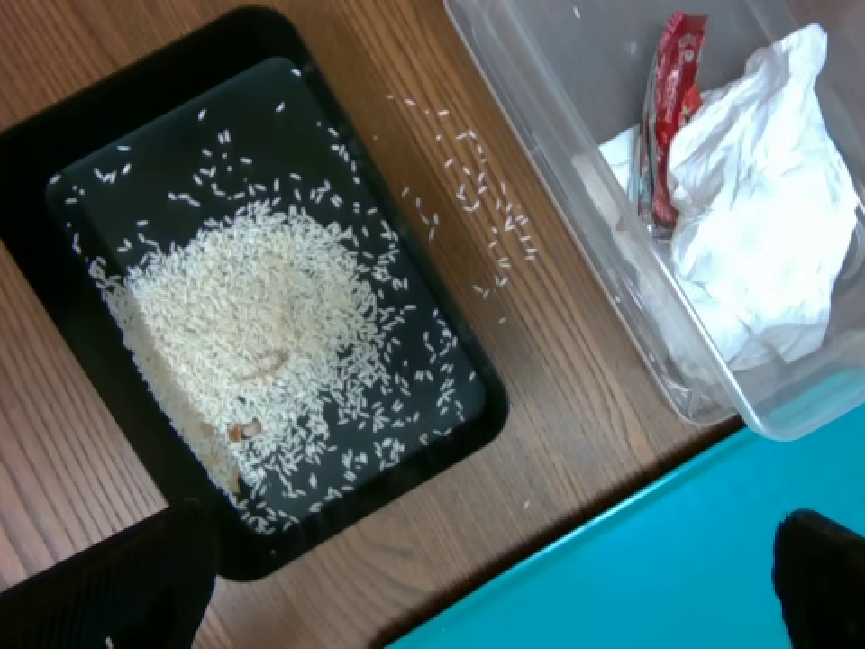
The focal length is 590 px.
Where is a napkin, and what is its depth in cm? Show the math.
Location: (768, 199)
Edges: (735, 80), (789, 362)
Size in pixels = sqrt((789 - 735)**2 + (362 - 80)**2) = 287 px
Physical size ~ 16.6 cm
Depth = focal length * physical size / size in pixels = 590 * 16.6 / 287 = 34.1 cm
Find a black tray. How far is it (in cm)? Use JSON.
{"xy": [29, 163], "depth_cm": 32.4}
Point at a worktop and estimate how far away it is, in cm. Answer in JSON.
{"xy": [550, 361], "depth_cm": 36.4}
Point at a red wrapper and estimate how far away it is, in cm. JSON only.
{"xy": [669, 109], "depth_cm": 34.1}
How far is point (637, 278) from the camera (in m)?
0.357
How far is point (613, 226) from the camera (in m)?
0.353
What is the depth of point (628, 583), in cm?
36.8
